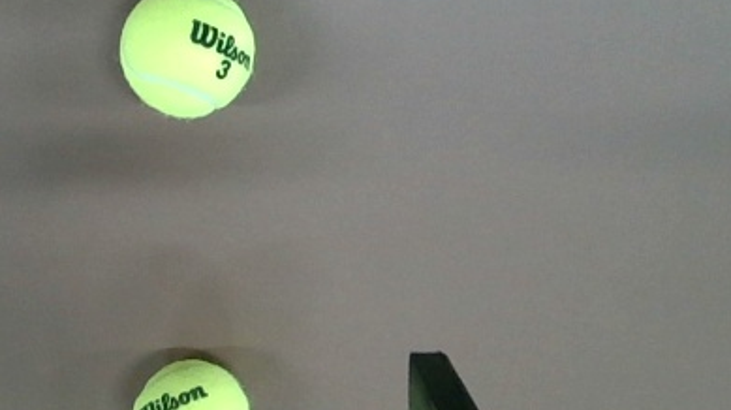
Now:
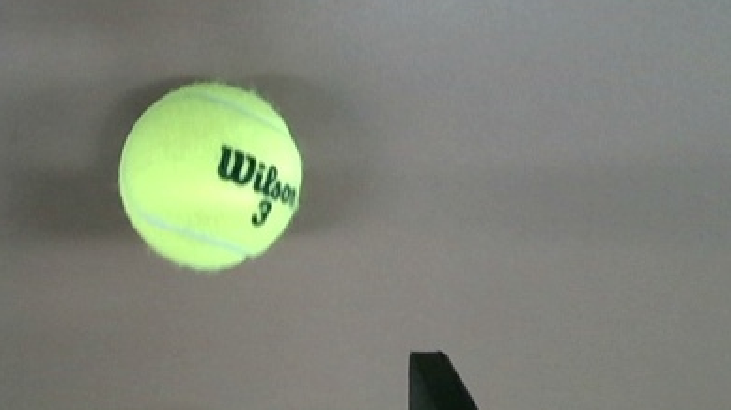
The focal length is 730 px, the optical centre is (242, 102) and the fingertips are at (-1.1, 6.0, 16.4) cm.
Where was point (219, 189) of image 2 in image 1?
[191, 50]
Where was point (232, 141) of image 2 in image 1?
[200, 17]
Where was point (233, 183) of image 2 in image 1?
[202, 46]
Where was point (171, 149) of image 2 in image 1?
[156, 23]
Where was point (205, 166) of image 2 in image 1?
[181, 34]
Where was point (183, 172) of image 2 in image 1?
[164, 38]
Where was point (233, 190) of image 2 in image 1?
[202, 51]
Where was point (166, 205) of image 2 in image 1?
[153, 65]
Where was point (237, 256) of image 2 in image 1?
[207, 107]
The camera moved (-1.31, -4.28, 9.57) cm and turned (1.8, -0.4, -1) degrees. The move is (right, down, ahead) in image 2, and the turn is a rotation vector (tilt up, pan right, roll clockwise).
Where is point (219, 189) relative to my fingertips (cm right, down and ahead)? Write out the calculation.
In image 1: (191, 50)
Lens distortion: small
Without the rotation = (191, 50) rotated by (-1.8, 0.4, 1) degrees = (197, 72)
Parallax in y = 72 - 189 = -117 px
Pixels from centre = 72 - 102 = -30 px
Depth = (focal length * move down - pixels from centre * move ahead) / parallax = (730 * (-4.28) - (-30) * 9.57) / (-117) = (-3124.4 - (-287.1)) / (-117) = -2837.3 / (-117) = 24.3 cm
Right of the camera = (x - centre x) * depth / focal length = (219 - 242) * 24.3 / 730 = -0.8 cm
Down from the camera = (y - centre y) * depth / focal length = (189 - 102) * 24.3 / 730 = 2.9 cm
From the fingertips = (right, down, depth) - fingertips = (-0.8, 2.9, 24.3) - (-1.1, 6.0, 16.4) = (0.3, -3.1, 7.9) cm
If I closed now, would that point be between the fingertips? no
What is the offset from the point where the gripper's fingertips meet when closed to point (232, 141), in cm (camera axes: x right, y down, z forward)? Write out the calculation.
In image 1: (200, 17)
Lens distortion: small
Without the rotation = (200, 17) rotated by (-1.8, 0.4, 1) degrees = (207, 40)
Parallax in y = 40 - 141 = -101 px
Pixels from centre = 40 - 102 = -62 px
Depth = (focal length * move down - pixels from centre * move ahead) / parallax = (730 * (-4.28) - (-62) * 9.57) / (-101) = (-3124.4 - (-593.34)) / (-101) = -2531.06 / (-101) = 25.1 cm
Right of the camera = (x - centre x) * depth / focal length = (232 - 242) * 25.1 / 730 = -0.3 cm
Down from the camera = (y - centre y) * depth / focal length = (141 - 102) * 25.1 / 730 = 1.3 cm
From the fingertips = (right, down, depth) - fingertips = (-0.3, 1.3, 25.1) - (-1.1, 6.0, 16.4) = (0.8, -4.7, 8.7) cm
If I closed now, would that point be between the fingertips? no
